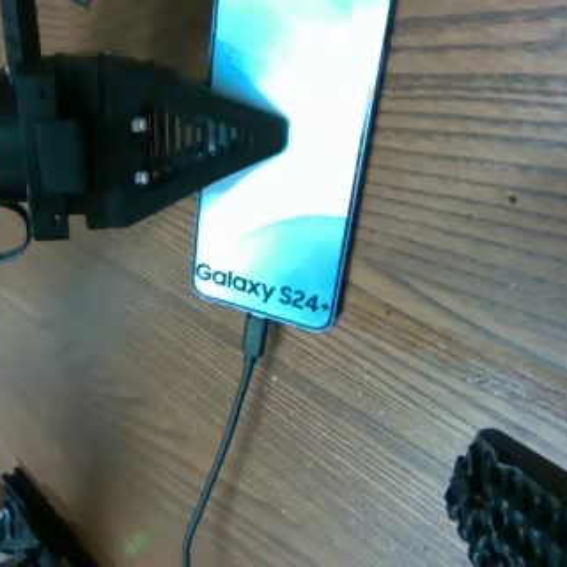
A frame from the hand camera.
Counting only the direction the gripper points, the phone seen at (303,9) is ahead of the jaw tips by 191 mm.
The lateral offset of the phone seen at (303,9) from the gripper fingertips is 28 mm right.
